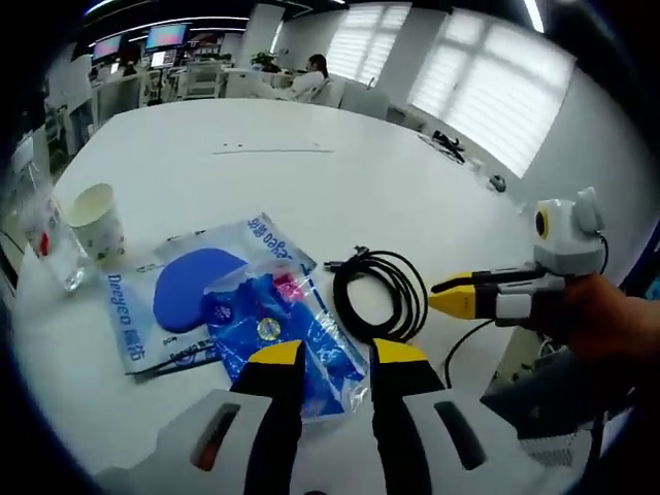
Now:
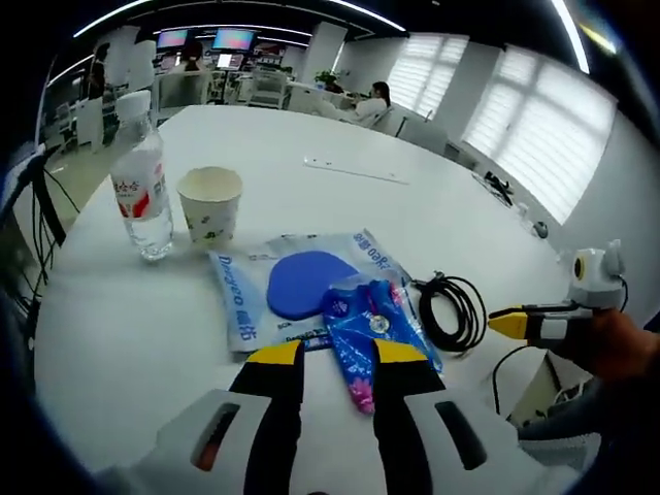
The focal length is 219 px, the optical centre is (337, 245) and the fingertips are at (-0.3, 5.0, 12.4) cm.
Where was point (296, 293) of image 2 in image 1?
[180, 302]
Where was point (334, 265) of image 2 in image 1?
[222, 262]
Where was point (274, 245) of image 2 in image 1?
[161, 252]
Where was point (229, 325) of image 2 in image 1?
[119, 347]
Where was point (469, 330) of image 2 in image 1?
[408, 315]
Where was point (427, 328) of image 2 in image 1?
[346, 322]
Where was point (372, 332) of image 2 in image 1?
[261, 339]
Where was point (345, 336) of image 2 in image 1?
[232, 346]
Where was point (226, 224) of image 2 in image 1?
[108, 241]
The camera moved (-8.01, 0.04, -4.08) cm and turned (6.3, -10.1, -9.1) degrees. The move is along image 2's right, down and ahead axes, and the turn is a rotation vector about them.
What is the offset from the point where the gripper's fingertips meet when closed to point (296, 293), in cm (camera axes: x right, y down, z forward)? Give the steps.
Match in image 1: (180, 302)
Lens distortion: too large to triangulate
Depth ~ 21.3 cm
Right of the camera ~ -4.1 cm
Down from the camera ~ 4.8 cm
Offset = (right, down, depth) - fingertips = (-4.1, 4.8, 21.3) - (-0.3, 5.0, 12.4) = (-3.8, -0.2, 8.9) cm
Would the fingertips close on that exact spot? no
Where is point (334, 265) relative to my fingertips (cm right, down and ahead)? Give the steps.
Match in image 1: (222, 262)
Lens distortion: too large to triangulate
Depth ~ 25.5 cm
Right of the camera = (x - centre x) * depth / focal length = (334 - 337) * 25.5 / 219 = -0.3 cm
Down from the camera = (y - centre y) * depth / focal length = (265 - 245) * 25.5 / 219 = 2.3 cm
Offset = (right, down, depth) - fingertips = (-0.3, 2.3, 25.5) - (-0.3, 5.0, 12.4) = (0.0, -2.7, 13.1) cm
Would the fingertips close on that exact spot? no
